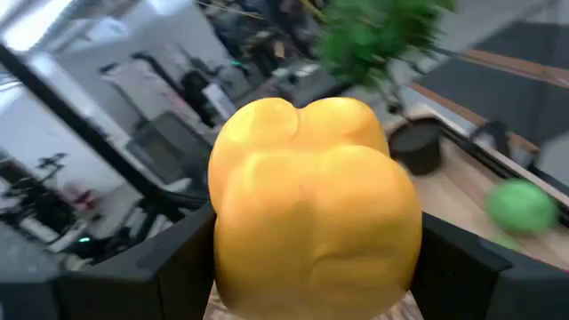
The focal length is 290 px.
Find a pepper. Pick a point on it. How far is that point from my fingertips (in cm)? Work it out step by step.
Where the fingertips would meet: at (310, 210), depth ≈ 10.9 cm
Pepper: at (313, 218), depth ≈ 7.1 cm
Forward = object depth - fingertip depth = 7.1 - 10.9 = -3.8 cm
Right of the fingertips ≈ -0.3 cm
Down from the fingertips ≈ -0.5 cm
Total distance = sqrt(forward^2 + right^2 + down^2) = sqrt((-3.8)^2 + (-0.3)^2 + (-0.5)^2) = 3.8 cm
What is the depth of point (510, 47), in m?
2.311
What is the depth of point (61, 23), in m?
3.947
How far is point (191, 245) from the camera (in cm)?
7.2
